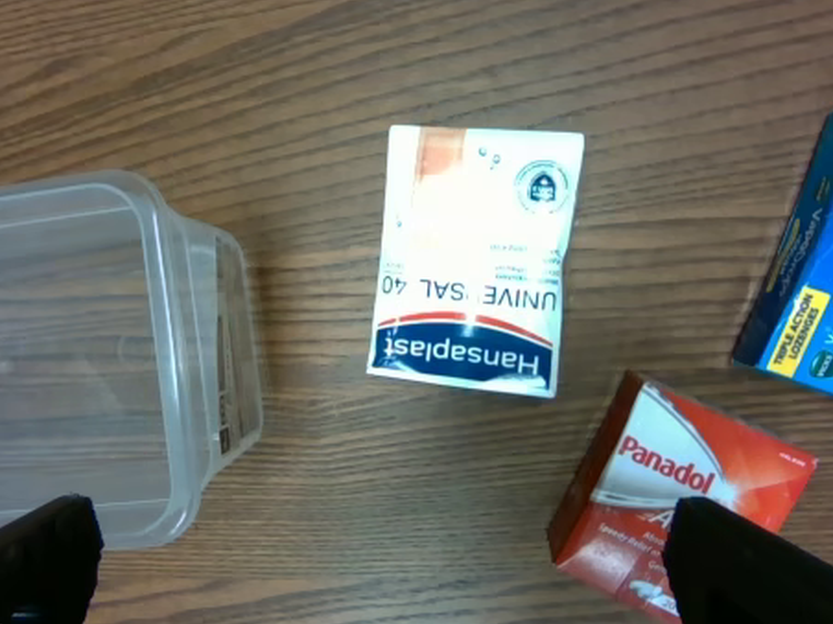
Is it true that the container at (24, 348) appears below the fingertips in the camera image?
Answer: No
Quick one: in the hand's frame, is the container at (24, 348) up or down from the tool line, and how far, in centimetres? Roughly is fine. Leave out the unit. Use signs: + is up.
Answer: -8
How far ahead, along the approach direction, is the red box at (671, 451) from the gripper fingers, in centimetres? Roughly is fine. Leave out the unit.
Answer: 12
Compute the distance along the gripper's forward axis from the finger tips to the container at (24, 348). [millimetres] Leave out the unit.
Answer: 217
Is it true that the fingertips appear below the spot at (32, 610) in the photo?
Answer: No
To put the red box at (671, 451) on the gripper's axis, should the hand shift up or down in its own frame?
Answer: down
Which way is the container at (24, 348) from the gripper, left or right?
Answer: left
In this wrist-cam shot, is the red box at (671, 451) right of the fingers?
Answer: Yes
